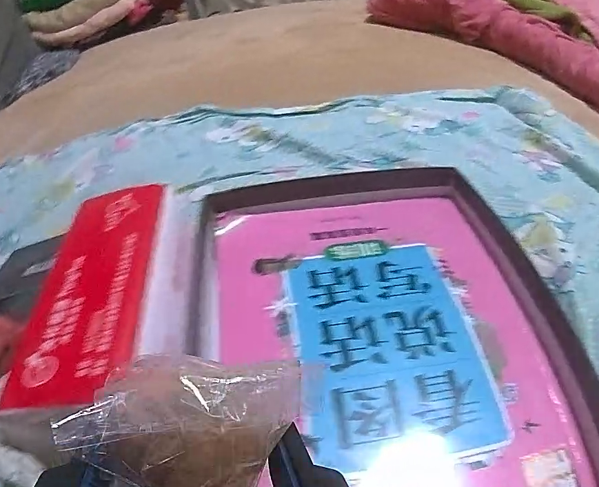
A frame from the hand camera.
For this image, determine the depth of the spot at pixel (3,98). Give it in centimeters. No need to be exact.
115 centimeters
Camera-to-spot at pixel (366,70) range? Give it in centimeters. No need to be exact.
71 centimeters
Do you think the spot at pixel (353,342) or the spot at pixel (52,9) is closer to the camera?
The spot at pixel (353,342)
